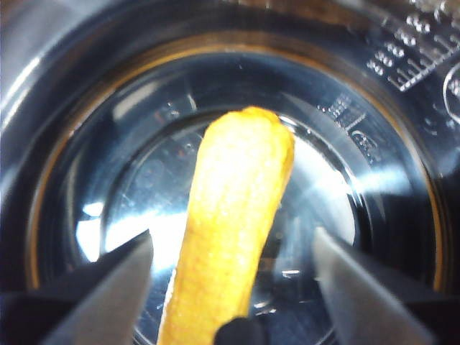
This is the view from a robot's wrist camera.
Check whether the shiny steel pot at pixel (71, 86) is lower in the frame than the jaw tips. no
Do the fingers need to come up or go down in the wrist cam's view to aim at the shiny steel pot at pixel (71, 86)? up
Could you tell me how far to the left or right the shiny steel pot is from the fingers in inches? 2.5 left
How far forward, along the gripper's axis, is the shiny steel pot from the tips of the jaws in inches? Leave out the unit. 0.6
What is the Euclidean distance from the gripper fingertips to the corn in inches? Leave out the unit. 0.6
